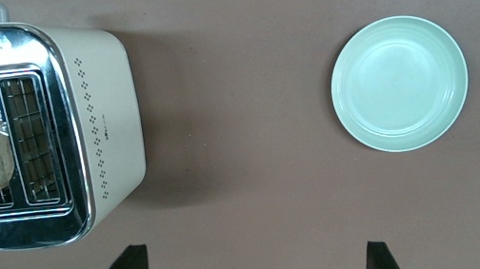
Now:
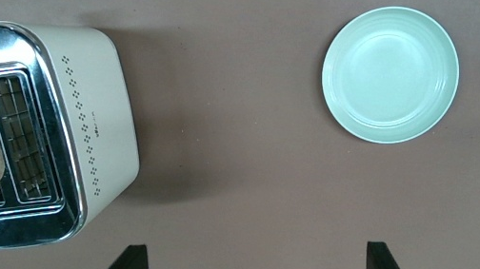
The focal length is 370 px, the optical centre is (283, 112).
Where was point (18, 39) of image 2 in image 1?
[33, 40]
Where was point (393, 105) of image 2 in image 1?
[401, 113]
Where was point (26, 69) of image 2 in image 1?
[39, 71]
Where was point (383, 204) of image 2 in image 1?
[388, 213]
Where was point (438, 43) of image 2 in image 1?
[447, 53]
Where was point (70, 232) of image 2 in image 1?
[78, 235]
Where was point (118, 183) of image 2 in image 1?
[125, 186]
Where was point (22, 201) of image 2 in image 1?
[30, 202]
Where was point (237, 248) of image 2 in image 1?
[241, 253]
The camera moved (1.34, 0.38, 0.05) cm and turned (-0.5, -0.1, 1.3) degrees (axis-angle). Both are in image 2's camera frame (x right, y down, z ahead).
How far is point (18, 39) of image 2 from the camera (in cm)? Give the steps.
Match in image 1: (33, 40)
Lens distortion: small
Corrected for the turn = (33, 40) rotated by (0.5, 0.1, -1.3) degrees = (32, 42)
Shift in x = 32 - 18 = 14 px
Pixels from centre = 32 - 283 = -251 px
Depth = (focal length * move right - pixels from centre * move ahead) / shift = (370 * 1.34 - (-251) * 0.05) / 14 = (495.8 - (-12.55)) / 14 = 508.35 / 14 = 36.3 cm
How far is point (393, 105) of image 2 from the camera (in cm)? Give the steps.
Match in image 1: (401, 113)
Lens distortion: small
Corrected for the turn = (401, 113) rotated by (0.5, 0.1, -1.3) degrees = (402, 107)
Shift in x = 402 - 393 = 9 px, too small to triangulate
Depth by eye ≈ 55.8 cm
